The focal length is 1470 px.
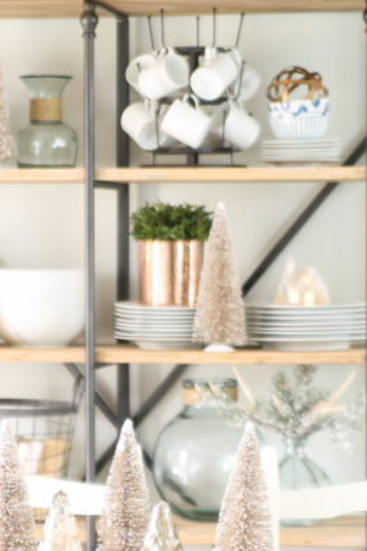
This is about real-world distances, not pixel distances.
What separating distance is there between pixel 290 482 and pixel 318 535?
5.1 inches

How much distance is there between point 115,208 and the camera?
348 cm

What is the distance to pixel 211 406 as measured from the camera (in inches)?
125

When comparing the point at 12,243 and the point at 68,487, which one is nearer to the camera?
the point at 68,487

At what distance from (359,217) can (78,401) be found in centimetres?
78

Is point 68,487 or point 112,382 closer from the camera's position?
point 68,487

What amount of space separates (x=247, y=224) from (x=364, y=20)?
60 cm

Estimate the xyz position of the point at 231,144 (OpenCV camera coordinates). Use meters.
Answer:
(0.10, -0.29, 3.23)

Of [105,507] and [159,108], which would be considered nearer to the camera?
[105,507]

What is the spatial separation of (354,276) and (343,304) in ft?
1.01

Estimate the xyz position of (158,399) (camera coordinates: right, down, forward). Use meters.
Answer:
(-0.06, 0.29, 3.47)

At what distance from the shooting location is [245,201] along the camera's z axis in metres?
3.45

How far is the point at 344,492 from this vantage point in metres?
2.53

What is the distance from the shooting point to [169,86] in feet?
10.4

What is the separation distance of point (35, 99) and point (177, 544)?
1.75 m

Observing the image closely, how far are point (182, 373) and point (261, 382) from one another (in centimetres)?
19

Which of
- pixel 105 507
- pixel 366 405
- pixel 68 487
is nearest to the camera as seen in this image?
pixel 105 507

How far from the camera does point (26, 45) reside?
350 cm

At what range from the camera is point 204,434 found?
3176 millimetres

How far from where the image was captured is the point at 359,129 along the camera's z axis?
3414 mm

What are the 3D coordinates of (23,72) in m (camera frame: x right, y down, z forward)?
(-0.38, -0.48, 3.50)

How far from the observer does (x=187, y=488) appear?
3.18 meters

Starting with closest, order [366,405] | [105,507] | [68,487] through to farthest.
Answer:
[105,507] → [68,487] → [366,405]
